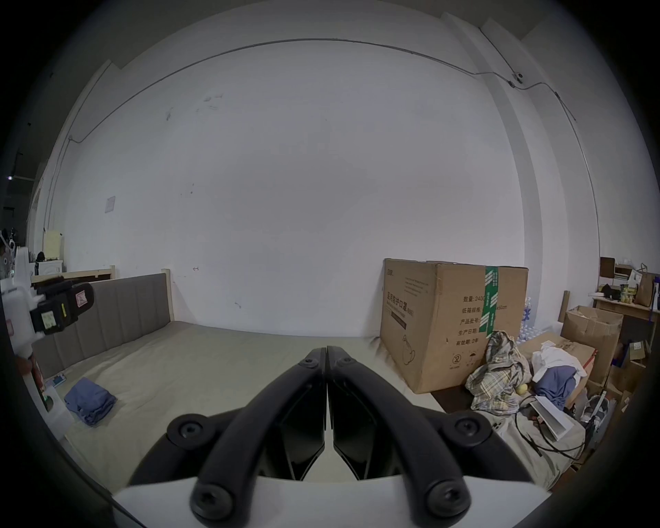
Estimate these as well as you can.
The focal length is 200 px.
1. Estimate how far from the lens point (466, 293) is.
[A] 850 millimeters
[B] 1273 millimeters
[C] 567 millimeters
C
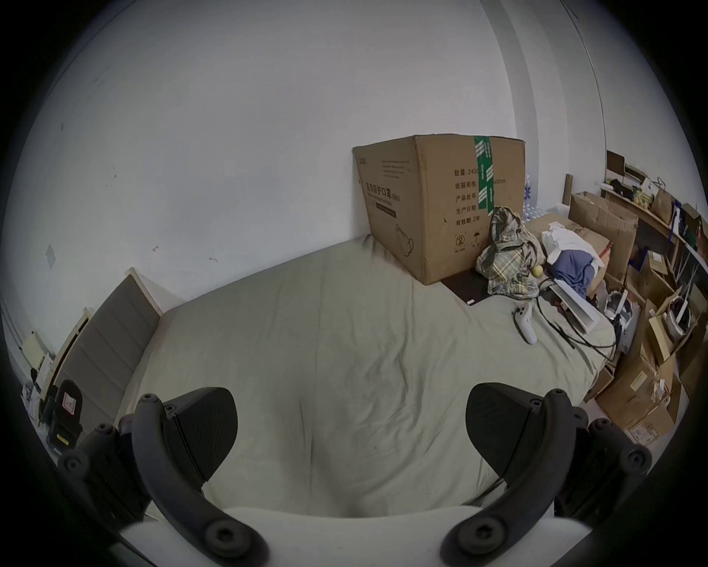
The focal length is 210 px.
2. Estimate how far from the lens point (191, 208) is.
[A] 1278 millimeters
[B] 358 millimeters
[C] 547 millimeters
[D] 836 millimeters
D
